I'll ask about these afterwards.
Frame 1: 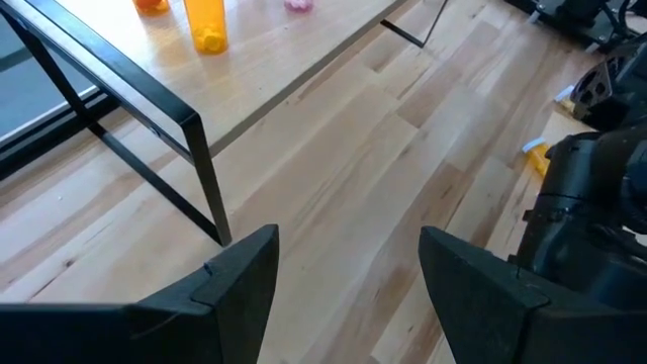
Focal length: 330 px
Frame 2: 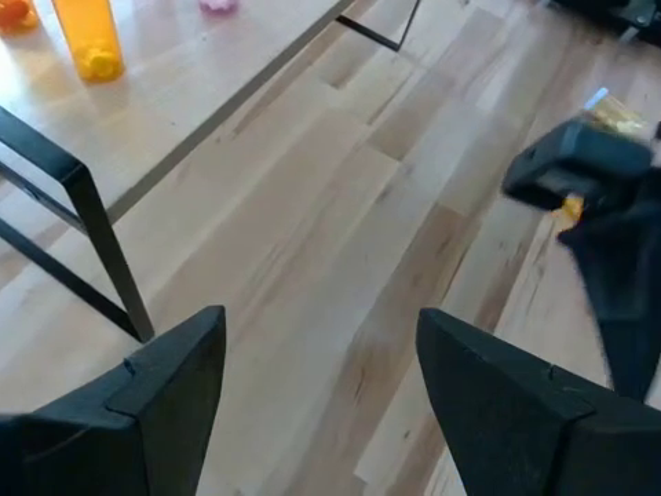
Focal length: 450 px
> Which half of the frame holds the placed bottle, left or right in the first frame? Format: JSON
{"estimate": "left"}
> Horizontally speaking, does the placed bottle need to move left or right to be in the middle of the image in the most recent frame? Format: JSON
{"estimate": "right"}
